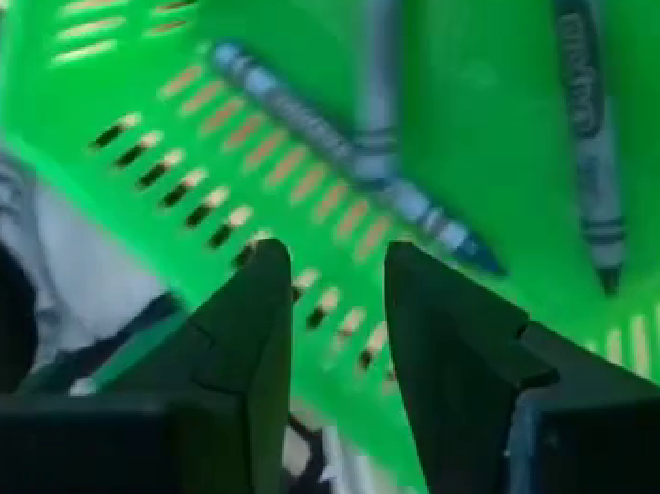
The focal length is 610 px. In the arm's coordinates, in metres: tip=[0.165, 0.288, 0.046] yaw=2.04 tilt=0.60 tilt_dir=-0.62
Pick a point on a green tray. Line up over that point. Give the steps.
Green tray: pixel (145, 34)
Where the gripper would land: (445, 131)
Offset right in the image ≈ -0.068 m
Offset up in the image ≈ 0.019 m
Image right, in the arm's axes = (cos(yaw), sin(yaw)) = (cos(2.04), sin(2.04)) = (-0.452, 0.892)
Image up, in the arm's axes = (-sin(yaw), cos(yaw)) = (-0.892, -0.452)
Move = offset right * image right + offset up * image up = -0.068 * (-0.452, 0.892) + 0.019 * (-0.892, -0.452) = (0.014, -0.069) m
Goal = tip + move = (0.165, 0.288) + (0.014, -0.069) = (0.179, 0.219) m
Distance to move = sqrt(0.014^2 + (-0.069)^2) = 0.070 m
Lined up before the move (within 0.02 m)? 0.070 >= 0.02, so no
